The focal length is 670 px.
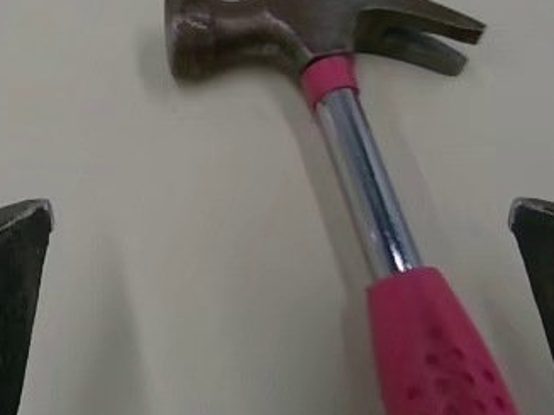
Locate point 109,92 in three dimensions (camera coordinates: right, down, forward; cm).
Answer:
(-3.9, -2.7, 15.3)

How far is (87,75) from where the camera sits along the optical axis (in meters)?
0.15

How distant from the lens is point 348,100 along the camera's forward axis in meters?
0.15

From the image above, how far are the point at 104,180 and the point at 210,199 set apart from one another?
0.02 meters

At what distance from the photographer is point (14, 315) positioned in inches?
3.25

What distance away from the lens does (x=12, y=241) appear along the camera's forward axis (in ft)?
0.27

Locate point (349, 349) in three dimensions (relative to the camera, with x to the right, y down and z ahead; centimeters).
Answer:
(1.4, 2.7, 13.3)

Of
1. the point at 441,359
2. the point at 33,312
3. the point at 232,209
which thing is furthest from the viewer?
the point at 232,209

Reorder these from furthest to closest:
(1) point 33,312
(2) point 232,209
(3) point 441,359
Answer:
1. (2) point 232,209
2. (3) point 441,359
3. (1) point 33,312

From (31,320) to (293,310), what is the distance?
58 millimetres

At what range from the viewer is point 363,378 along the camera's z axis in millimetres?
131

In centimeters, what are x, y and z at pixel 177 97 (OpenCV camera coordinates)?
(-2.3, -2.6, 15.4)

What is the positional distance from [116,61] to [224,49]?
2.7cm

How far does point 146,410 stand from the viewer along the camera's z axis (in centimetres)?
12.4

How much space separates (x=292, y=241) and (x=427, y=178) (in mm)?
35

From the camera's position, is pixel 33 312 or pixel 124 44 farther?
pixel 124 44

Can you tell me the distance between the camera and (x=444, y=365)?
0.393ft

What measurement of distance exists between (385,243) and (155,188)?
0.05 metres

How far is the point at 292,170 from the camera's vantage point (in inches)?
5.87

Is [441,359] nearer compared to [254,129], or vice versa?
[441,359]

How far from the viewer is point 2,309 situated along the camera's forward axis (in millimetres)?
78
